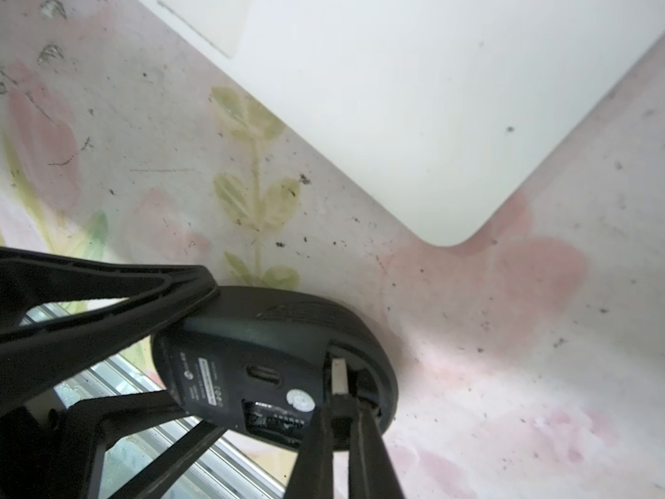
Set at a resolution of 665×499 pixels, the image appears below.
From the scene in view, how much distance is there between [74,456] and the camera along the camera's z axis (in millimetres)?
128

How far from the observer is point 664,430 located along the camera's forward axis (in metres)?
0.092

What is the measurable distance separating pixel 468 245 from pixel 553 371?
4.7 cm

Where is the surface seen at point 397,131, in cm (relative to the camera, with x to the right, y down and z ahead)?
(1.7, -2.9, 8.3)

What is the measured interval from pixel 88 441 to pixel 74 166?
0.125m

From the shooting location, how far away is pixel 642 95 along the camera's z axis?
0.068 metres

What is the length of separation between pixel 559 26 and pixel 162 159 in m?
0.142

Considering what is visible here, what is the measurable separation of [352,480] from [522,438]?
0.258ft

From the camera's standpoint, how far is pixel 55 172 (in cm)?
17.7

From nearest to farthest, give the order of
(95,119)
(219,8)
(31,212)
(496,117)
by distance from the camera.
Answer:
1. (496,117)
2. (219,8)
3. (95,119)
4. (31,212)

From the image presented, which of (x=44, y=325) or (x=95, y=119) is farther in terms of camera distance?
(x=95, y=119)

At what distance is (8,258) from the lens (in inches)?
4.24

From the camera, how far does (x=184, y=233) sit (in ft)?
0.493

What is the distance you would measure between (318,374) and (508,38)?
0.096 m

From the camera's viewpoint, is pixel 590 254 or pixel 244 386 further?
pixel 244 386

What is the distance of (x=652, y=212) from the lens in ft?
0.246

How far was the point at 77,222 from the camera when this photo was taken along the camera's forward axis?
7.37 inches

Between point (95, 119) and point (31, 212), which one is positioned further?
point (31, 212)

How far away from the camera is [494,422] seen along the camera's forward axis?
0.116 m

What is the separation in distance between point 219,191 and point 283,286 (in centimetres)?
4.6

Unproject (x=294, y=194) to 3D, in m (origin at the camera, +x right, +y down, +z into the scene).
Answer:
(-0.014, -0.019, 0.116)

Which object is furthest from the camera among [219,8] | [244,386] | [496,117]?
[244,386]

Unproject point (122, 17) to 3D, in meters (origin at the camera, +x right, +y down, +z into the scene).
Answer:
(-0.080, -0.083, 0.120)
